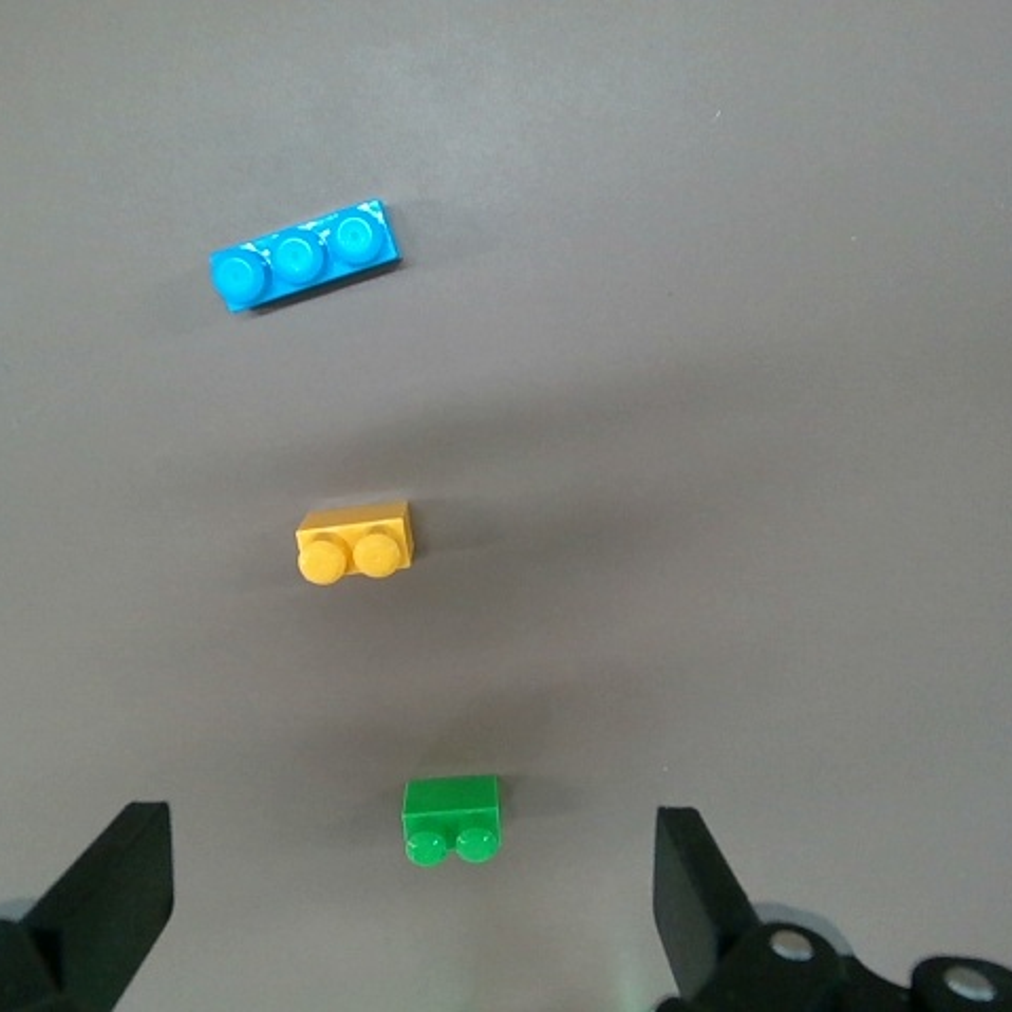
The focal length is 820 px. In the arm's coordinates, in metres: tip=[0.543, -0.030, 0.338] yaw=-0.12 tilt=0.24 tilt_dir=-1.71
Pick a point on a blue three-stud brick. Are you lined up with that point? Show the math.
Blue three-stud brick: pixel (347, 241)
Spot straight below the gripper: (453, 435)
Error right in the image ≈ -0.050 m
Error up in the image ≈ 0.112 m
Image right, in the arm's axes = (cos(yaw), sin(yaw)) = (cos(-0.12), sin(-0.12)) = (0.993, -0.120)
Image up, in the arm's axes = (-sin(yaw), cos(yaw)) = (0.120, 0.993)
Move = error right × image right + error up × image up = -0.050 × (0.993, -0.120) + 0.112 × (0.120, 0.993) = (-0.036, 0.117) m
New position = tip + move = (0.543, -0.030) + (-0.036, 0.117) = (0.507, 0.087) m
Length of the move = √((-0.036)² + 0.117²) = 0.122 m
Lined up (within 0.02 m)? 0.122 ≥ 0.02, so no
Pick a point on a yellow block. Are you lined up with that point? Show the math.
Yellow block: pixel (366, 537)
Spot straight below the gripper: (453, 435)
Error right in the image ≈ -0.049 m
Error up in the image ≈ -0.047 m
Image right, in the arm's axes = (cos(yaw), sin(yaw)) = (cos(-0.12), sin(-0.12)) = (0.993, -0.120)
Image up, in the arm's axes = (-sin(yaw), cos(yaw)) = (0.120, 0.993)
Move = error right × image right + error up × image up = -0.049 × (0.993, -0.120) + (-0.047) × (0.120, 0.993) = (-0.054, -0.041) m
New position = tip + move = (0.543, -0.030) + (-0.054, -0.041) = (0.489, -0.071) m
Length of the move = √((-0.054)² + (-0.041)²) = 0.068 m
Lined up (within 0.02 m)? 0.068 ≥ 0.02, so no
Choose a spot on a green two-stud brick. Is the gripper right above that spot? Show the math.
Green two-stud brick: pixel (451, 812)
Spot straight below the gripper: (453, 435)
Error right in the image ≈ -0.006 m
Error up in the image ≈ -0.241 m
Image right, in the arm's axes = (cos(yaw), sin(yaw)) = (cos(-0.12), sin(-0.12)) = (0.993, -0.120)
Image up, in the arm's axes = (-sin(yaw), cos(yaw)) = (0.120, 0.993)
Move = error right × image right + error up × image up = -0.006 × (0.993, -0.120) + (-0.241) × (0.120, 0.993) = (-0.035, -0.239) m
New position = tip + move = (0.543, -0.030) + (-0.035, -0.239) = (0.508, -0.269) m
Length of the move = √((-0.035)² + (-0.239)²) = 0.242 m
Lined up (within 0.02 m)? 0.242 ≥ 0.02, so no
